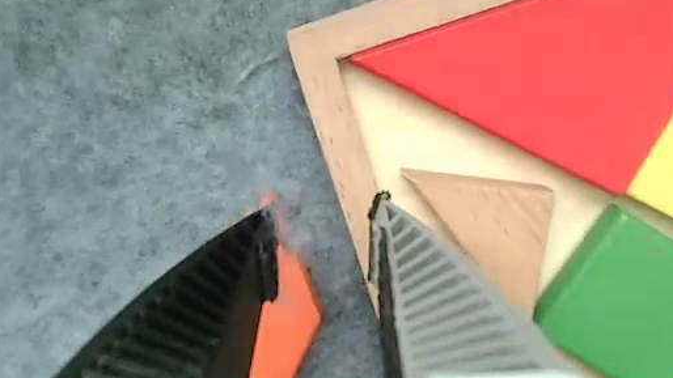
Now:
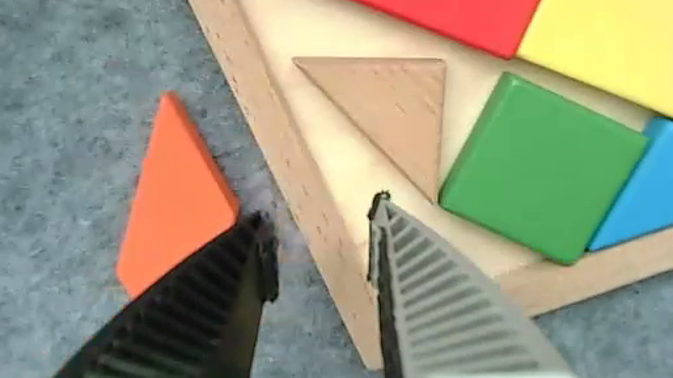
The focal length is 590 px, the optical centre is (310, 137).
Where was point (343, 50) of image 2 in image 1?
[448, 166]
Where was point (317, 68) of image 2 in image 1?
[424, 182]
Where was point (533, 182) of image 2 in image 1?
[631, 321]
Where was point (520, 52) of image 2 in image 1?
[630, 191]
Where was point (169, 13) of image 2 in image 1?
[279, 112]
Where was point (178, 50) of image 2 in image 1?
[283, 147]
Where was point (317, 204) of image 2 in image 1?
hidden
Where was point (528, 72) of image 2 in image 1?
[636, 210]
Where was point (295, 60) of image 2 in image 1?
[403, 172]
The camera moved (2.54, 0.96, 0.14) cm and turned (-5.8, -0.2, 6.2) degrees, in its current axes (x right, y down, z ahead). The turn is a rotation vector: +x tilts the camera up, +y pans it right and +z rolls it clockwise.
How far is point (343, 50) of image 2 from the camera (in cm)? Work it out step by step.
Same point in image 1: (448, 166)
Lens distortion: small
Corrected for the turn = (448, 166) rotated by (5.8, 0.2, -6.2) degrees = (449, 91)
Parallax in x = 449 - 343 = 106 px
Pixels from centre = 449 - 310 = 139 px
Depth = (focal length * move right - pixels from centre * move ahead) / parallax = (590 * 2.54 - 139 * 0.14) / 106 = (1498.6 - 19.46) / 106 = 1479.14 / 106 = 14.0 cm
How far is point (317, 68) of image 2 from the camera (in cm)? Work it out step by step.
Same point in image 1: (424, 182)
Lens distortion: small
Corrected for the turn = (424, 182) rotated by (5.8, 0.2, -6.2) degrees = (427, 110)
Parallax in x = 427 - 317 = 110 px
Pixels from centre = 427 - 310 = 117 px
Depth = (focal length * move right - pixels from centre * move ahead) / parallax = (590 * 2.54 - 117 * 0.14) / 110 = (1498.6 - 16.38) / 110 = 1482.22 / 110 = 13.5 cm
